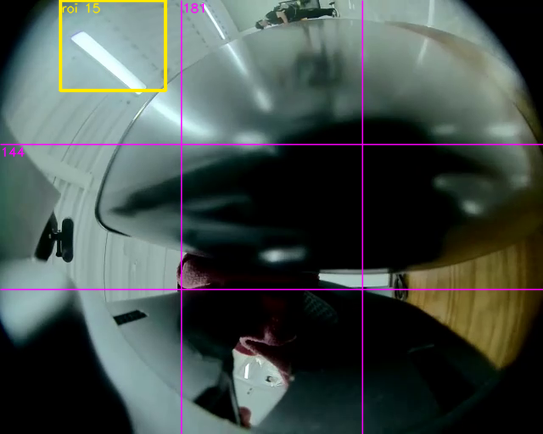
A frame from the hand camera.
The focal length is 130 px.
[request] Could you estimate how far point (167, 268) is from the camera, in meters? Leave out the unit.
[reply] 1.3
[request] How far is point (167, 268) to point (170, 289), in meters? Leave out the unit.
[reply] 0.3
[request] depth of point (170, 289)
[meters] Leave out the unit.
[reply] 1.3
